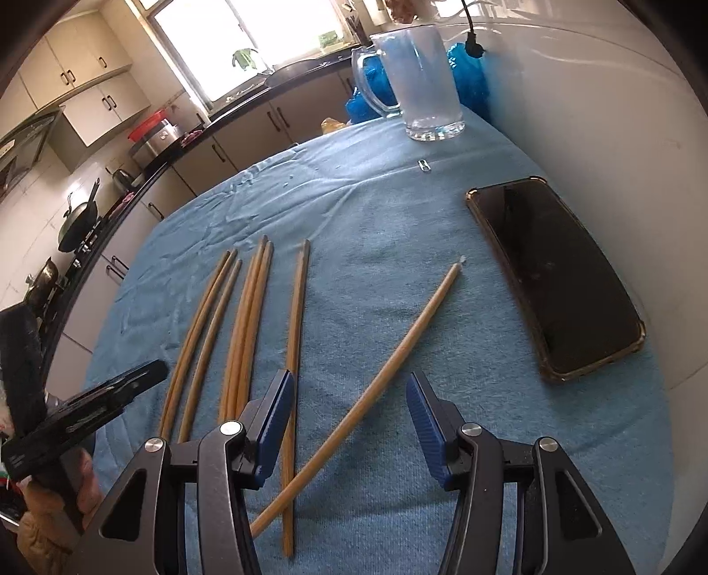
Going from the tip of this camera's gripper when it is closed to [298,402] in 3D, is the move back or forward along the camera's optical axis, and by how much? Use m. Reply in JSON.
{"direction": "forward", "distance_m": 0.029}

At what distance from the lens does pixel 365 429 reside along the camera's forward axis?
13.6 centimetres

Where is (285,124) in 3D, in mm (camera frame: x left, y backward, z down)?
(319, -1125, -914)

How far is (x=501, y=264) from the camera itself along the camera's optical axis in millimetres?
156

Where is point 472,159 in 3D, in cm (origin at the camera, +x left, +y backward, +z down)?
(-12.8, -23.0, -15.0)

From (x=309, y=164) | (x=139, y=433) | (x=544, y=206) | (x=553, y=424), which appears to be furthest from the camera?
(x=309, y=164)

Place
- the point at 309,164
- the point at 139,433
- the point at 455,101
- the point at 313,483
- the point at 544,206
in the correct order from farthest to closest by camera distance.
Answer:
the point at 309,164 > the point at 455,101 > the point at 139,433 > the point at 544,206 > the point at 313,483

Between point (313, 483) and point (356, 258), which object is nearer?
point (313, 483)

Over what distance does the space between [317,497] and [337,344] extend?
0.10 m

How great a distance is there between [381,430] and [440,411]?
57 millimetres

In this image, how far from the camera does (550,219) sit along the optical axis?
0.487 ft

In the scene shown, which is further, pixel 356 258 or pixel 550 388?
pixel 356 258

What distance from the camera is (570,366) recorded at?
103mm

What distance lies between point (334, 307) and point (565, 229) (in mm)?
177

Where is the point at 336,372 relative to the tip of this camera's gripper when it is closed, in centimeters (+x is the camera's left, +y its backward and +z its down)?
(0.9, -3.2, 0.4)

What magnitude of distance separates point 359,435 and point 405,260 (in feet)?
0.40

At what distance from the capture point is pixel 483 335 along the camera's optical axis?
0.14 m

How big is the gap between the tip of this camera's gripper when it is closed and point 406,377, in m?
0.03

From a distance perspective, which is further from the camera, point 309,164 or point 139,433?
point 309,164

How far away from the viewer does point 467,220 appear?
0.19 metres

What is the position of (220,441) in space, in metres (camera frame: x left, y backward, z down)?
(0.039, -0.068, 0.041)

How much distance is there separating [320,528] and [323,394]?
0.08 metres

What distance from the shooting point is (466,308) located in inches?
6.01

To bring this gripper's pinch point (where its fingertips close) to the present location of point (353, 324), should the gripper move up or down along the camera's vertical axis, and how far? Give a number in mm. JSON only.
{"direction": "up", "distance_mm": 24}

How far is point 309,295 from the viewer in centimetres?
20.4

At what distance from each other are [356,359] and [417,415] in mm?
68

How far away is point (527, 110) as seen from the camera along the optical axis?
0.943ft
